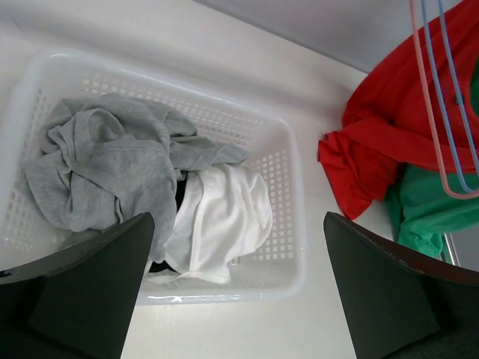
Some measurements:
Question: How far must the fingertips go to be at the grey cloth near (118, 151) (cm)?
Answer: Roughly 19.6 cm.

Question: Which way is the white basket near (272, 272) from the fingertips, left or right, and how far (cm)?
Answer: Right 4.5 cm.

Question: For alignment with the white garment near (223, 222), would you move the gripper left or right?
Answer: Left.

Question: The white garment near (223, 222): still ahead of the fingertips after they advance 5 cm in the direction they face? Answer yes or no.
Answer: Yes.

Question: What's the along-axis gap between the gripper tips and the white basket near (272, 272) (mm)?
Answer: Roughly 82 mm.

